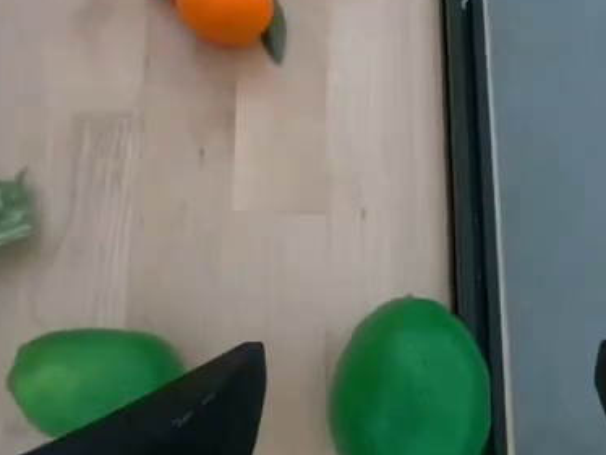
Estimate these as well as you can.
Q: If a robot told to pick up whichever of the dark green lime or the lighter green fruit at (96, 379) is on the right grabbed the wrong one, which did it grab?
A: the lighter green fruit
Q: If the arms must not cross, with one working from the image's left and the other from its right, which object goes to the right arm, the dark green lime or the lighter green fruit at (96, 379)?
A: the dark green lime
